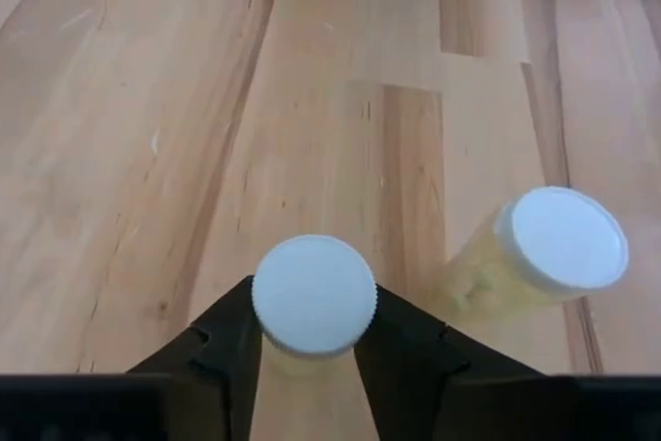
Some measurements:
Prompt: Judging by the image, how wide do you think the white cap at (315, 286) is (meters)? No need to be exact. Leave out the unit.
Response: 0.03

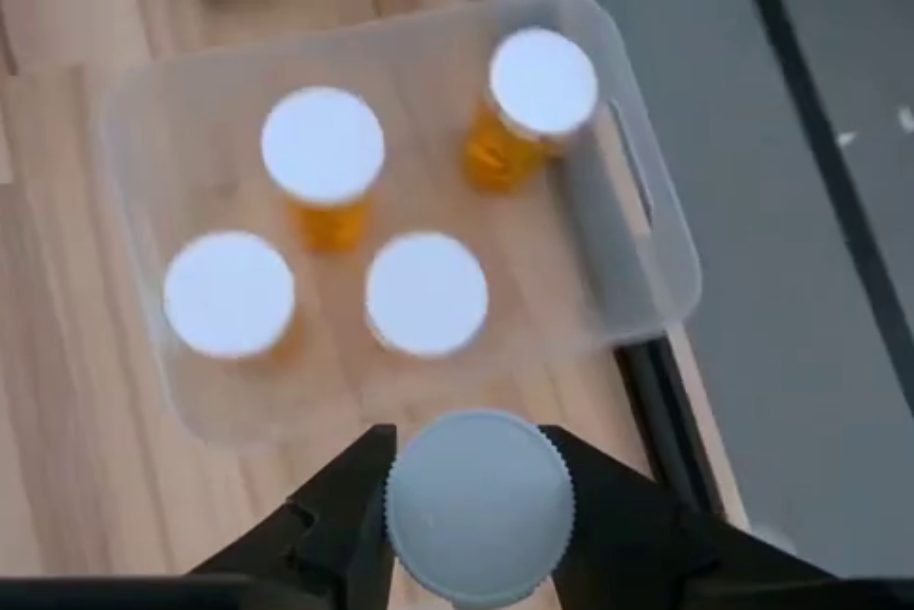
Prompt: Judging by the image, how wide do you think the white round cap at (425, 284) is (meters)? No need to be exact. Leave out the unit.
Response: 0.04

